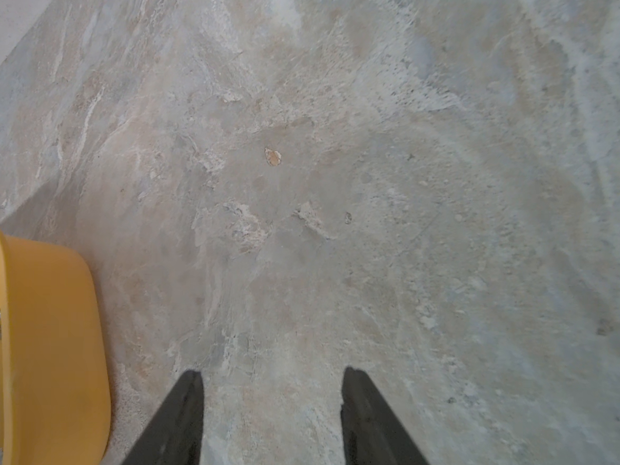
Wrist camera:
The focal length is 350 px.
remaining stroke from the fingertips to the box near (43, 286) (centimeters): 9.5
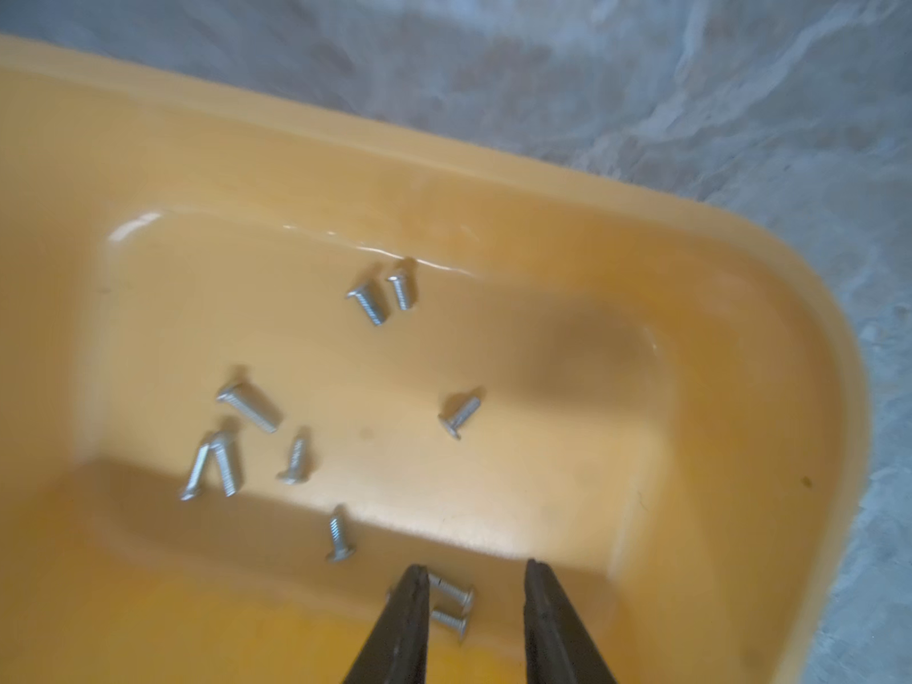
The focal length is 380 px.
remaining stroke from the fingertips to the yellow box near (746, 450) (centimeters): 2.0
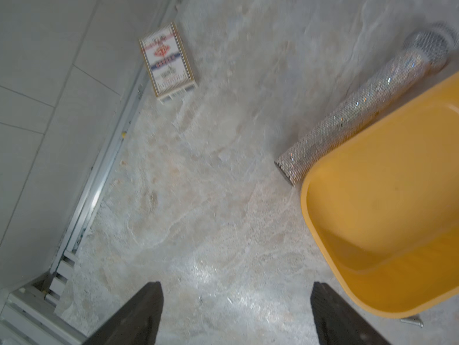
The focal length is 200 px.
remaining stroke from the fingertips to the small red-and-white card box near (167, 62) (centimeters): 24.7
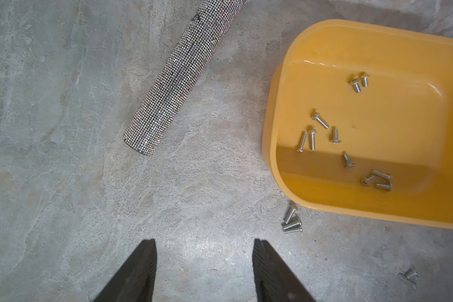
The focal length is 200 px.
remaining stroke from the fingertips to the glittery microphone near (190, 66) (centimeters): 15.0
